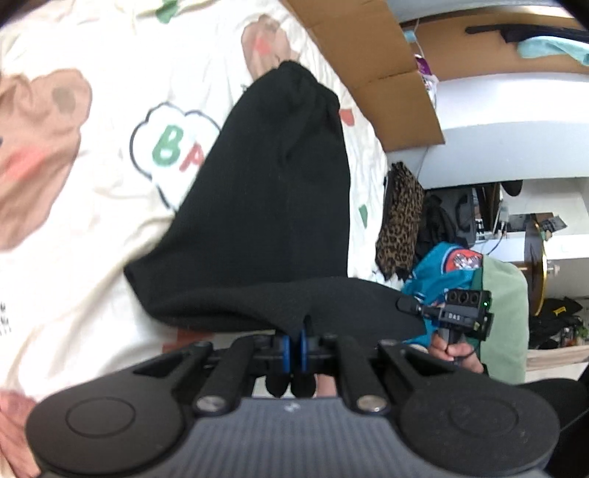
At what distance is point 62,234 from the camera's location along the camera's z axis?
5.67 inches

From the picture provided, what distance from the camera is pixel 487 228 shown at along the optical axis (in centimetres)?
99.6

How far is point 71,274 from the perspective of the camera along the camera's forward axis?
0.149 m

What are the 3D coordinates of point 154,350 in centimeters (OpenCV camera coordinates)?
(-11.9, 8.4, 19.9)

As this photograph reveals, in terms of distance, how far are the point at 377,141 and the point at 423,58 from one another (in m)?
0.292

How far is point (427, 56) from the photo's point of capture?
2.212 feet

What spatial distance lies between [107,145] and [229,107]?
16.2 cm

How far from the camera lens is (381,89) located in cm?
60.3

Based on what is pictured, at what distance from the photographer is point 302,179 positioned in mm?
361

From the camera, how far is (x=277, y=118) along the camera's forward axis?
1.044ft

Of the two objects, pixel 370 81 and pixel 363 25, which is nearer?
pixel 363 25

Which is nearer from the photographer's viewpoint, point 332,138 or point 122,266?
point 122,266

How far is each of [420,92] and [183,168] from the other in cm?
63.8

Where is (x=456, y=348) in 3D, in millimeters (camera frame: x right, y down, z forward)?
(290, 170, 395)

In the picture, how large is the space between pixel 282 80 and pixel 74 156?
0.931 feet

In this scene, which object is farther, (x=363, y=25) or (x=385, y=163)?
(x=385, y=163)

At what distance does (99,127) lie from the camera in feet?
0.533

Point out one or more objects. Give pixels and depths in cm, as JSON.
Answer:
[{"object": "cream bedsheet", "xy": [110, 191], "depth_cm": 17.6}]
